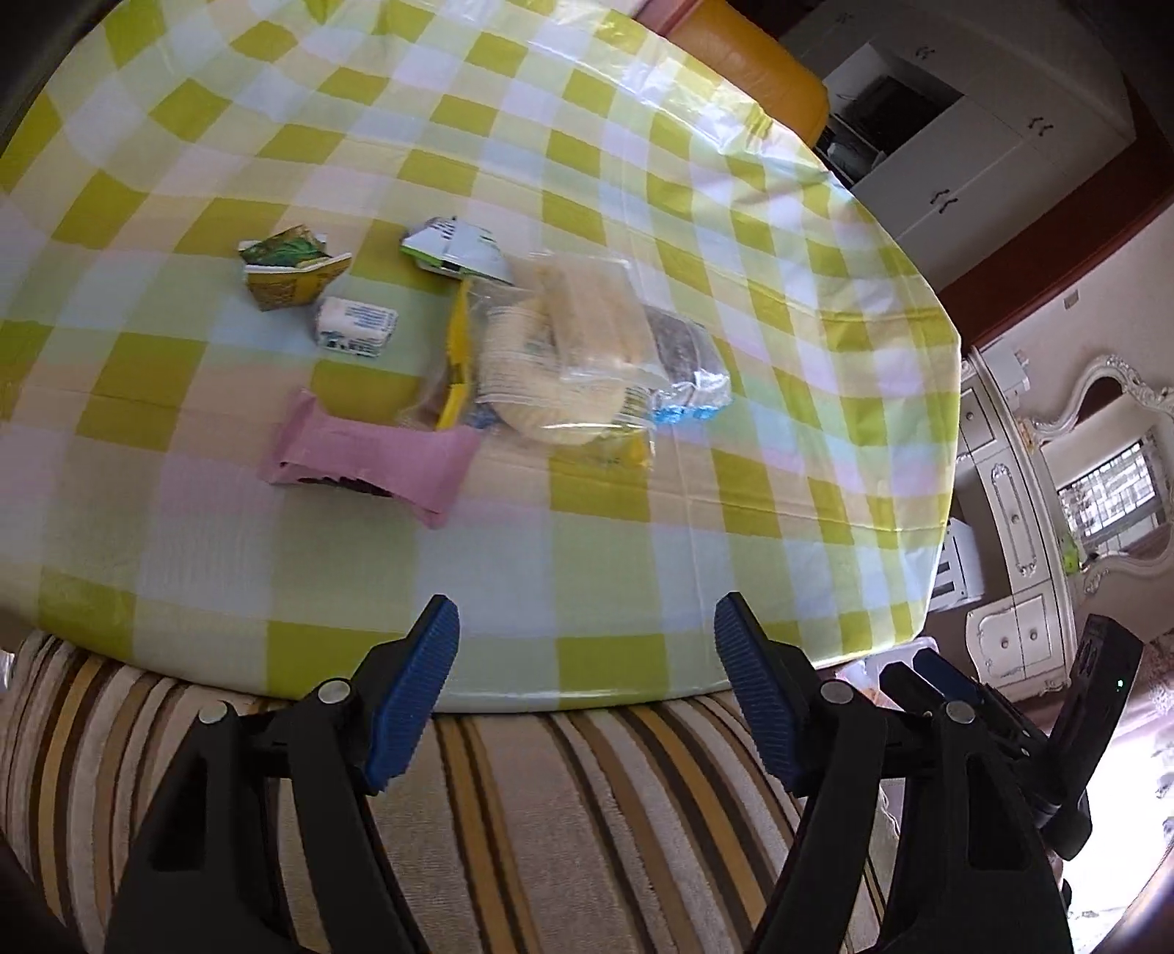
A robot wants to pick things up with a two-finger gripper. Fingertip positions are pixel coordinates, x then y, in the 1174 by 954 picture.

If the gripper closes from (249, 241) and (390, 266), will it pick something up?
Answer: No

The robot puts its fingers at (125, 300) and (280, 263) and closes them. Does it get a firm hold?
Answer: No

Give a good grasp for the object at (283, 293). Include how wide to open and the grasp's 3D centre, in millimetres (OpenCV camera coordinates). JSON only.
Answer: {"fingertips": [[217, 266], [365, 285]], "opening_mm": 82, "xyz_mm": [-143, -102, 162]}

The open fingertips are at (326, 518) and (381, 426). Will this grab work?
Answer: Yes

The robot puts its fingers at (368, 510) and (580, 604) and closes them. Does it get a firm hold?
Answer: No

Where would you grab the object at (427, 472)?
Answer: [[269, 422], [472, 520]]

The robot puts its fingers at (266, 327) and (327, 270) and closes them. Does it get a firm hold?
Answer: No

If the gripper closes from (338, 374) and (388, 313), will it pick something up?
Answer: Yes

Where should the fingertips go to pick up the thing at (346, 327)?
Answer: [[348, 382], [407, 319]]

